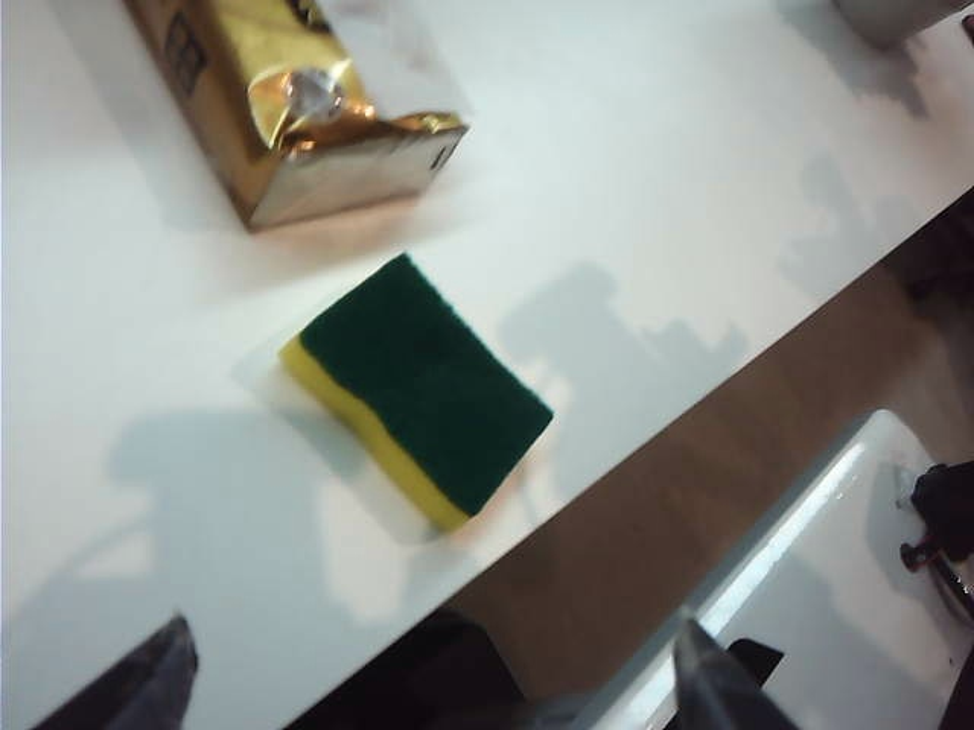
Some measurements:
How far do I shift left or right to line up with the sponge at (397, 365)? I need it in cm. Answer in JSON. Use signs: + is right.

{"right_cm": -3.5}

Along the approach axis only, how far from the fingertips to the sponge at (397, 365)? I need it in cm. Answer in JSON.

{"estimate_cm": 18.5}

